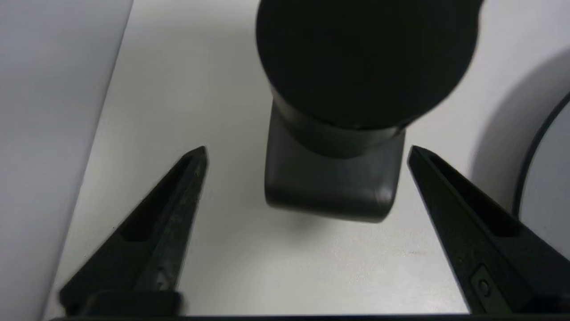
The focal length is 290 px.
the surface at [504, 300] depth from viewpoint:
3 in
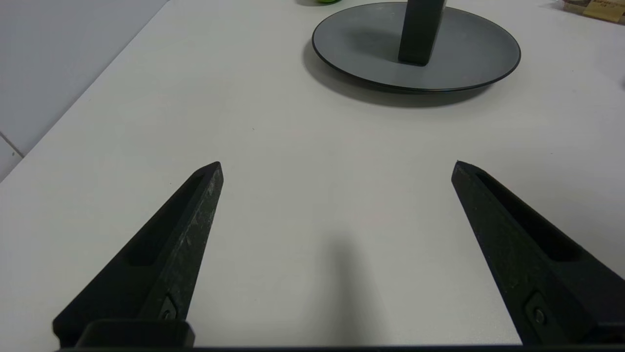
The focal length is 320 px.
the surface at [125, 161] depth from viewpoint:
11 in
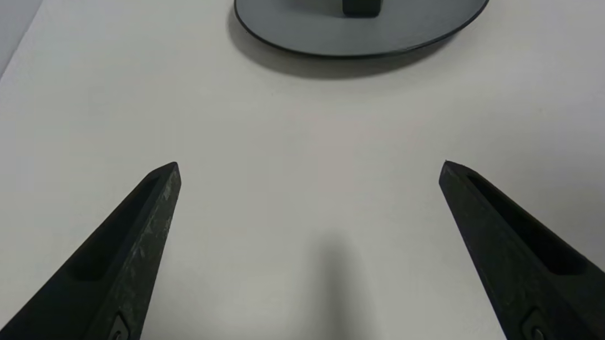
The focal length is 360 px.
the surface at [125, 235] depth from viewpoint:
3 in
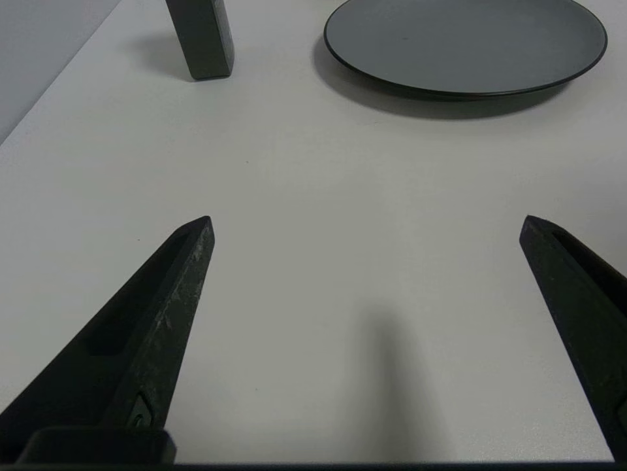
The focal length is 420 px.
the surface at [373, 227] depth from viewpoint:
9 in
